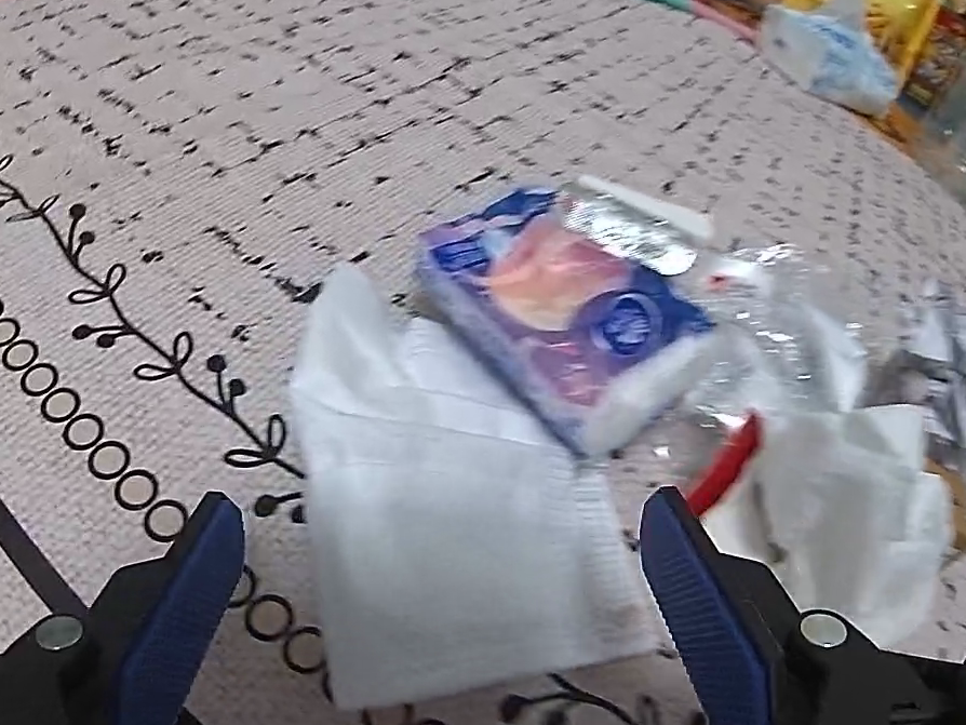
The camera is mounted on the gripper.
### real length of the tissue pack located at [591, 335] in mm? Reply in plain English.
It measures roughly 74 mm.

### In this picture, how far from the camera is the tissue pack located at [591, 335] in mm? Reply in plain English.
Around 161 mm.

